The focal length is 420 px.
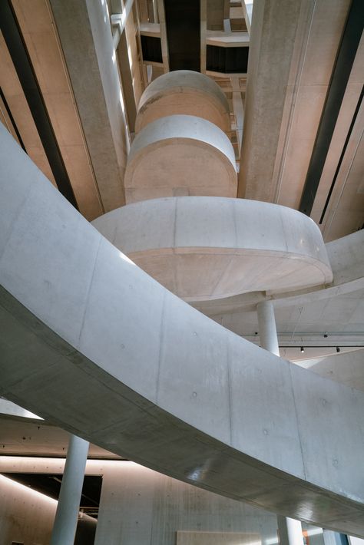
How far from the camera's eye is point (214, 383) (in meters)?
5.24

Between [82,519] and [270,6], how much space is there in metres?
33.3

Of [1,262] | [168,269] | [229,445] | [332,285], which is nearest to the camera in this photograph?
[1,262]

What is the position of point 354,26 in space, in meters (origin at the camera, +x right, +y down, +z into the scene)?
(3.94, -5.62, 9.59)

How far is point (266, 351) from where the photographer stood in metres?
6.19

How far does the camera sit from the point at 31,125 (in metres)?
12.2

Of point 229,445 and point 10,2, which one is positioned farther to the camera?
point 10,2

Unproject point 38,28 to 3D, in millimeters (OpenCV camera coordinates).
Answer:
(-3486, -5953, 10219)

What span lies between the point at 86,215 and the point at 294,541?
36.9 feet

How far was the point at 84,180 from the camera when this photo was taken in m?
13.4

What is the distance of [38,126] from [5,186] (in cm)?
926

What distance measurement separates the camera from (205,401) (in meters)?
4.95

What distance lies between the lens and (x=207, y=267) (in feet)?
28.0

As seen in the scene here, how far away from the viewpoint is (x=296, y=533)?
881 cm

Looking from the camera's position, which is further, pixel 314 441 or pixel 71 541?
pixel 71 541

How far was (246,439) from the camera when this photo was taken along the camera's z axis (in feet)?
16.8

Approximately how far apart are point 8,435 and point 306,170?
15.3 m

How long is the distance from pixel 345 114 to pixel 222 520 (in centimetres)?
1520

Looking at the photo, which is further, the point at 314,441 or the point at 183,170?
the point at 183,170

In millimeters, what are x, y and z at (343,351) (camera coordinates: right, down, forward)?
(6534, 3182, 16969)

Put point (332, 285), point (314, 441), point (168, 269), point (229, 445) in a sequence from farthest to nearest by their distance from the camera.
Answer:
point (332, 285) → point (168, 269) → point (314, 441) → point (229, 445)

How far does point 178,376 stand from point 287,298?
7456 mm

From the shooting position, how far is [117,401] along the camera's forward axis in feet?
14.2
